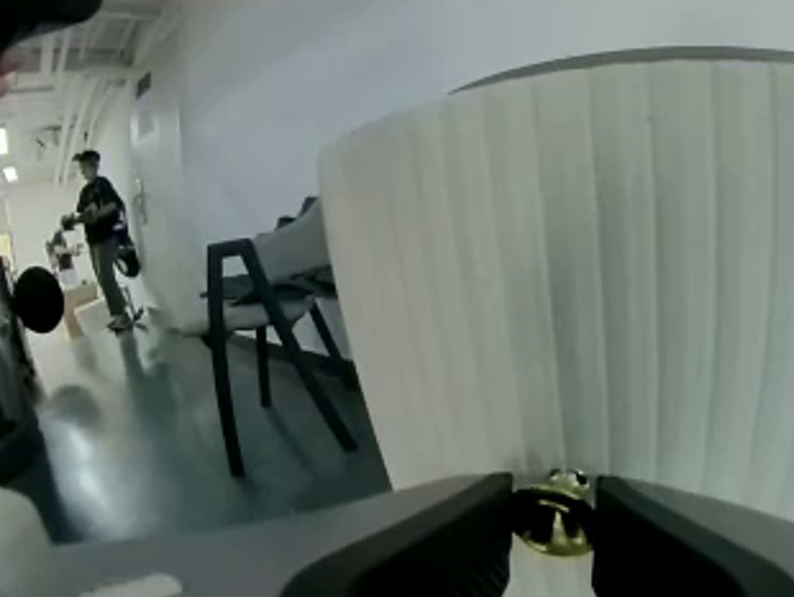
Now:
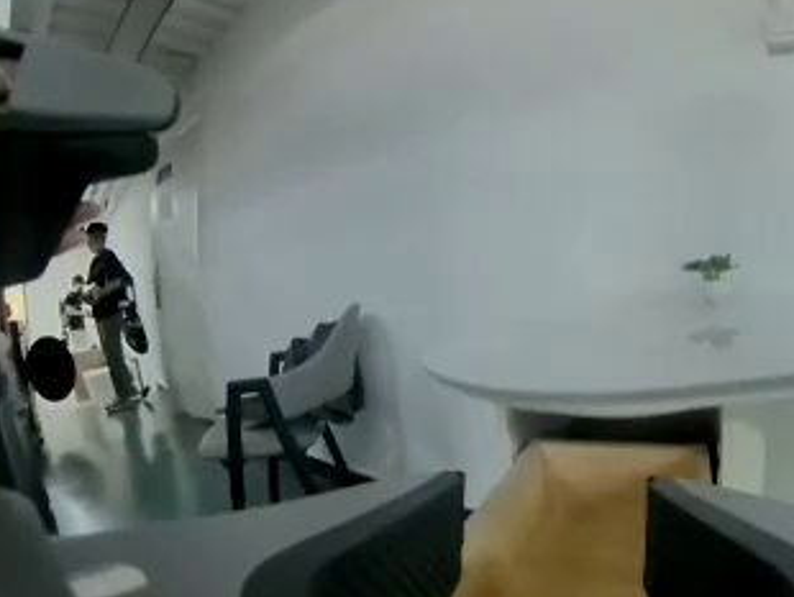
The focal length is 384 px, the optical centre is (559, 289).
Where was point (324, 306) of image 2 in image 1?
[307, 183]
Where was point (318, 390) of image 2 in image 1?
[304, 254]
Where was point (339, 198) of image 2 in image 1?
[327, 69]
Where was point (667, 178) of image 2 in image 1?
[683, 18]
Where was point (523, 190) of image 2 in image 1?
[528, 36]
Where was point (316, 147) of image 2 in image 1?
[302, 21]
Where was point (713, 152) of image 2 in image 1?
out of view
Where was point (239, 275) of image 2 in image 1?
[222, 172]
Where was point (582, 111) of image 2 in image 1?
out of view
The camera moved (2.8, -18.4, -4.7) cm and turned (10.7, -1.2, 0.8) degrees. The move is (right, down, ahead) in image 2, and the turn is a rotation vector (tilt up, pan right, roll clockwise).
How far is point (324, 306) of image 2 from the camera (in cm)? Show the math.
Same point in image 1: (307, 183)
Lens distortion: too large to triangulate
Depth by eye ≈ 131.9 cm
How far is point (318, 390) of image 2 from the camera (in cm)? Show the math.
Same point in image 1: (304, 254)
Lens distortion: too large to triangulate
Depth by eye ≈ 91.6 cm
